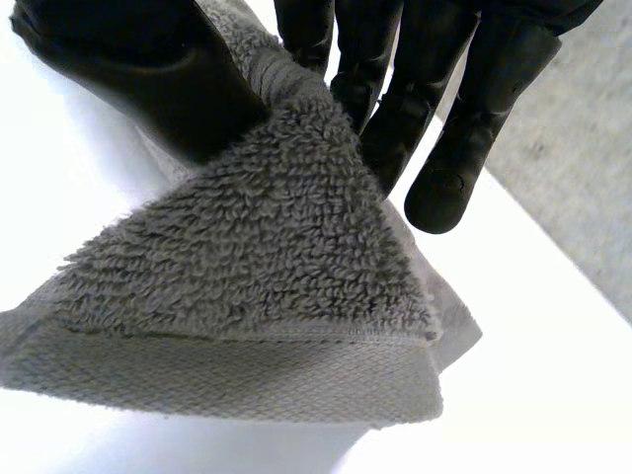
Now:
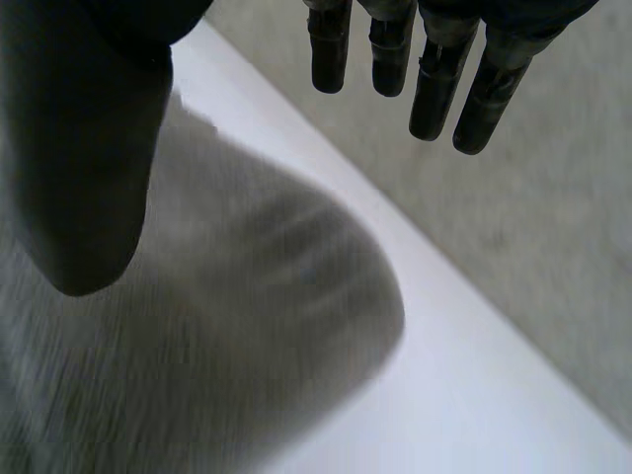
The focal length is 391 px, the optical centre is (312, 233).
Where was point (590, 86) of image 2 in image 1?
out of view
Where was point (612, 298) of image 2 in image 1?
out of view
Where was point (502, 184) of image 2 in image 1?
[546, 91]
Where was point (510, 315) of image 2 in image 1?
[542, 220]
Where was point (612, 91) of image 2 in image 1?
out of view
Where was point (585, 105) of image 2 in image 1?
out of view
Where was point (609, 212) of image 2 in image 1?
out of view
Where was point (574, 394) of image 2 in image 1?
[594, 291]
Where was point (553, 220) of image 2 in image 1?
[595, 126]
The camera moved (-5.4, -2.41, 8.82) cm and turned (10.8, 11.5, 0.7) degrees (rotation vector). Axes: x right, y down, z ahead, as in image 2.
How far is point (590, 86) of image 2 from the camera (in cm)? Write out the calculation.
Same point in image 1: out of view, so can't triangulate
Depth by eye ≈ 48.3 cm
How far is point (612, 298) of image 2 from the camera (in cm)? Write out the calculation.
Same point in image 1: out of view, so can't triangulate
Depth by eye ≈ 48.5 cm
